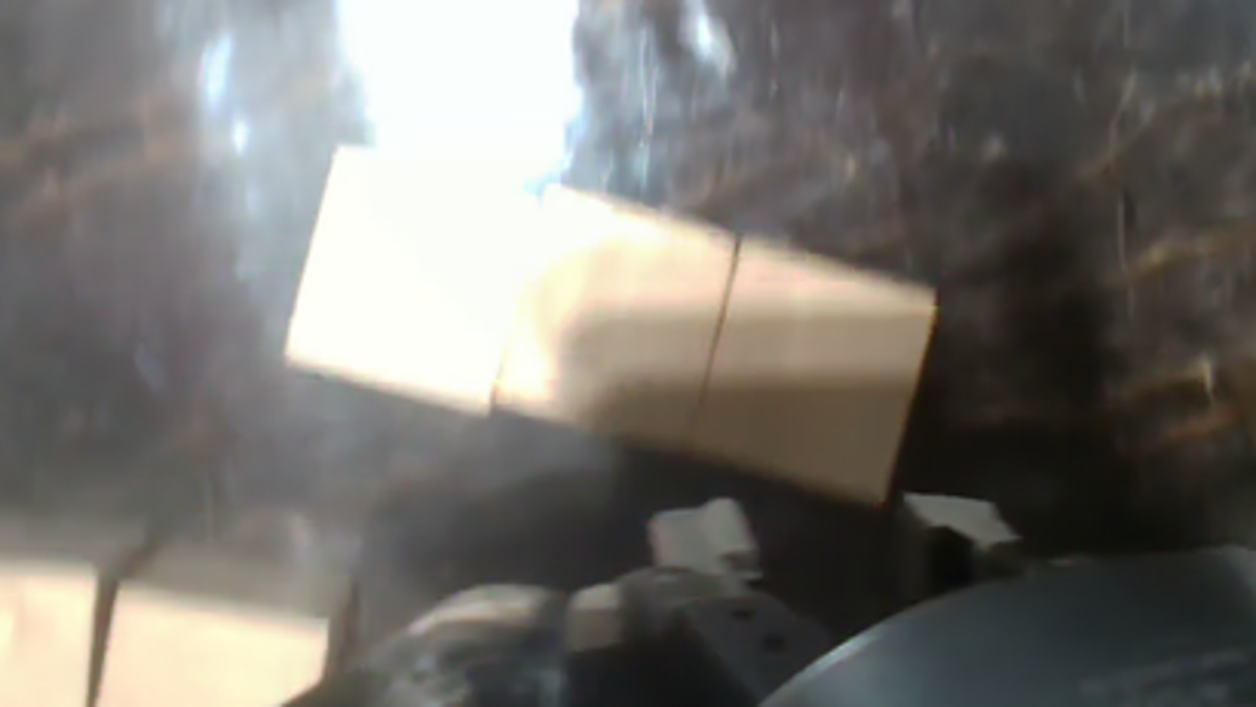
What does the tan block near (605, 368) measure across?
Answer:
46 mm.
